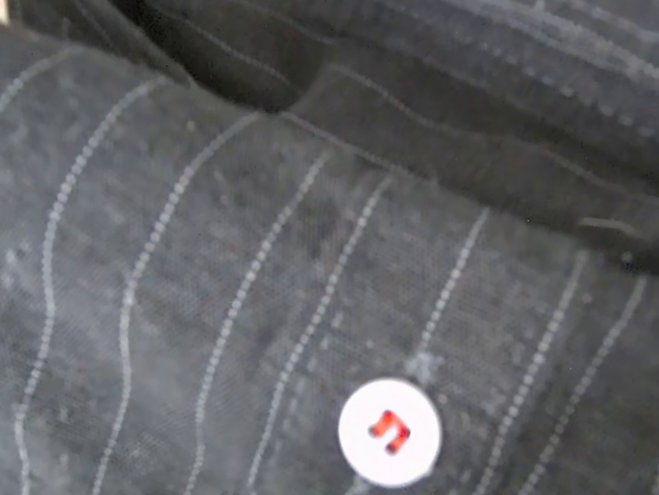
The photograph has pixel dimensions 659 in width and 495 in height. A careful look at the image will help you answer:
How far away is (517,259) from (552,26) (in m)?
0.046

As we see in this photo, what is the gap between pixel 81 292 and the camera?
101 millimetres

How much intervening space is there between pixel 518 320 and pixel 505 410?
12 mm

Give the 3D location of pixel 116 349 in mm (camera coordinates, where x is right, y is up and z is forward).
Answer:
(-34, -16, 102)

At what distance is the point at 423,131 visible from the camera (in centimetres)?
11.4

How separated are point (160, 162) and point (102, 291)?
2.1 centimetres

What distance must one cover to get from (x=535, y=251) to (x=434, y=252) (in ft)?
0.047

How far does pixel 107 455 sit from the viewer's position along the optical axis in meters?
0.106

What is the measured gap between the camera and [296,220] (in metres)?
0.094

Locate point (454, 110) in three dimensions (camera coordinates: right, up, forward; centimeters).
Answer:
(2.3, 2.2, 11.6)

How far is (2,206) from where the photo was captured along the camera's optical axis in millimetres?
102

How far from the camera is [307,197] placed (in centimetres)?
9.4

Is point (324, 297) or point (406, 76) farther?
point (406, 76)

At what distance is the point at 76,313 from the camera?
0.335 feet

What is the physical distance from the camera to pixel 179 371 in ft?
0.324

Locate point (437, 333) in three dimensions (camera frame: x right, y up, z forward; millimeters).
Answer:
(16, -12, 89)

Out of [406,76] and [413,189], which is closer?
[413,189]

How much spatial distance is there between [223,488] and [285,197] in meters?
0.045

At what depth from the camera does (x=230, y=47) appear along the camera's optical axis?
14.3 cm

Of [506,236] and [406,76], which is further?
[406,76]
